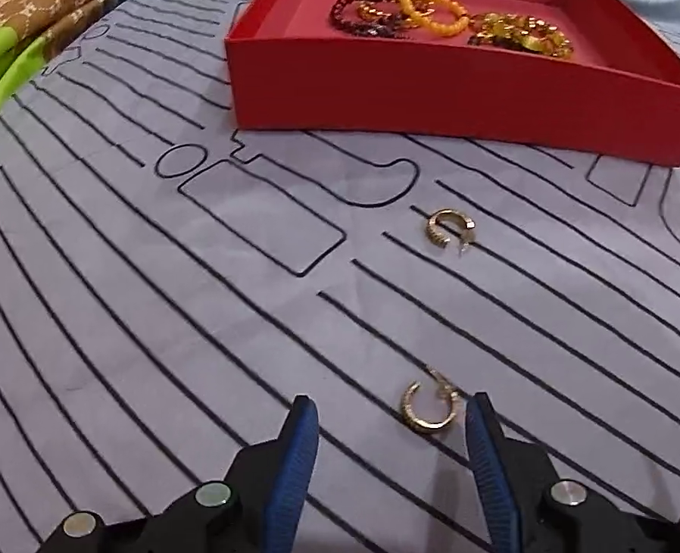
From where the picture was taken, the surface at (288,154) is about 8 in away.
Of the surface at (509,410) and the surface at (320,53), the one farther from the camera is the surface at (320,53).
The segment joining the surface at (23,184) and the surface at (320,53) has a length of 7 in.
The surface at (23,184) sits 8 in from the camera.
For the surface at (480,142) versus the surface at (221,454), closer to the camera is the surface at (221,454).
